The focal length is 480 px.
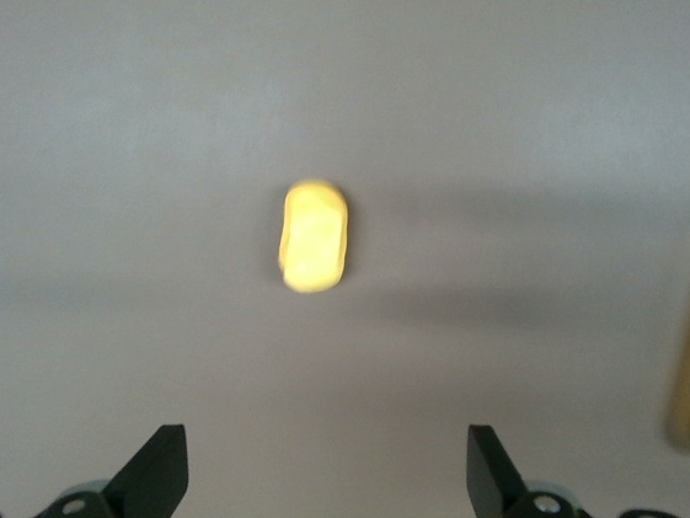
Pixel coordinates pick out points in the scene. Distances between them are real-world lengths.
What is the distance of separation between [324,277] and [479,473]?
268mm

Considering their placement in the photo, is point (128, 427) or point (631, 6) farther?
point (128, 427)

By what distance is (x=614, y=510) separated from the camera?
1.586ft

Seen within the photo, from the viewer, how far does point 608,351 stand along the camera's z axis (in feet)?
1.469

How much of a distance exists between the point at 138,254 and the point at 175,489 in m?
0.340

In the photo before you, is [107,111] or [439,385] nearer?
[107,111]

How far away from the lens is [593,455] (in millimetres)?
470

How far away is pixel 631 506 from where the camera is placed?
1.581 feet

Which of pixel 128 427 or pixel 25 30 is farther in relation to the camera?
pixel 128 427

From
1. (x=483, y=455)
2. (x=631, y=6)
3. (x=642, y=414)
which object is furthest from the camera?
(x=642, y=414)

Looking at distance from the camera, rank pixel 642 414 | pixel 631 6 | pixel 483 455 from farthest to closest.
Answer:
pixel 642 414
pixel 631 6
pixel 483 455

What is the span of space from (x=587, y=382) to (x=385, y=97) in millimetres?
331

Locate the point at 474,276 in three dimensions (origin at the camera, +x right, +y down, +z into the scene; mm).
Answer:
(119, 16, 437)

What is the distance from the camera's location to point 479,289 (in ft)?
1.440

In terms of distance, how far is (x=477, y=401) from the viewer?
461mm

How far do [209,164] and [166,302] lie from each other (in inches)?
5.34

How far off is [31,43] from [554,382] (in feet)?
1.828

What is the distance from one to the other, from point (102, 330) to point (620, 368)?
50.3cm

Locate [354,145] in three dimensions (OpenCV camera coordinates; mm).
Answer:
(9, -98, 418)

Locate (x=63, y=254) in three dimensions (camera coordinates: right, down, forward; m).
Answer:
(-0.260, -0.004, 0.446)

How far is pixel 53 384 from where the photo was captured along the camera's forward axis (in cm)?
47.2

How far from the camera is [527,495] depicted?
0.351 ft

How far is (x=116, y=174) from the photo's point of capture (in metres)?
0.429
